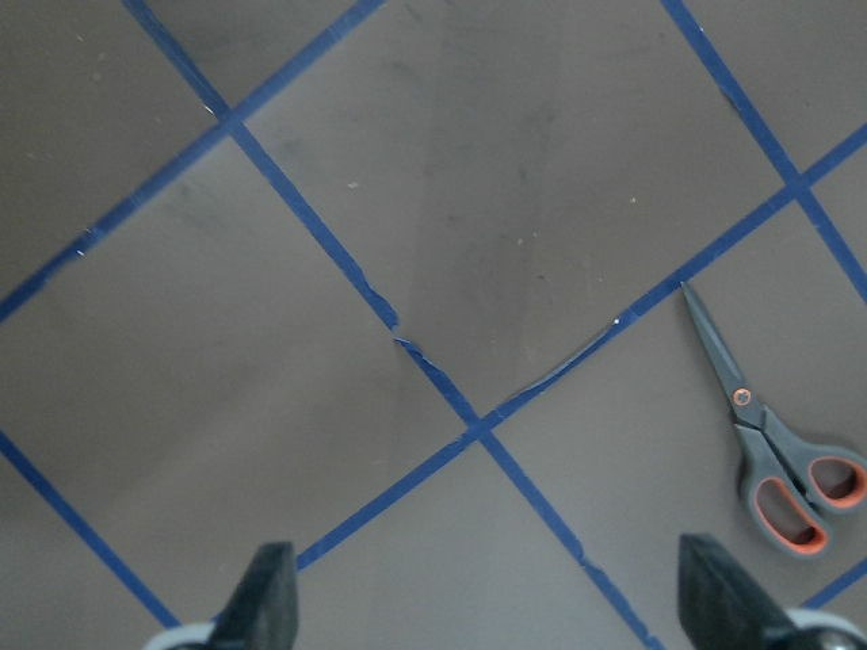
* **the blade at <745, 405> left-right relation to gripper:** right
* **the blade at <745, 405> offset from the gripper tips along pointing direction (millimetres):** 230
